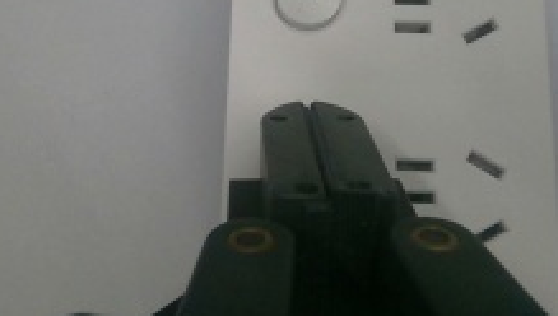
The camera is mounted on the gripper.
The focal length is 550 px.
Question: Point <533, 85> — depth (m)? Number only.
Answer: 0.115

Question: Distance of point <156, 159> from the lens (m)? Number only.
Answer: 0.144

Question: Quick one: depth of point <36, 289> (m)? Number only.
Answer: 0.139

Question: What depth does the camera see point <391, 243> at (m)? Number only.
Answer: 0.072

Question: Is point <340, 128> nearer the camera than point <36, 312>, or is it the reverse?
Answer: point <340, 128>

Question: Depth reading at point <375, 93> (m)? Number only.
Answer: 0.114

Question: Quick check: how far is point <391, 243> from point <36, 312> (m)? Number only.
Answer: 0.103

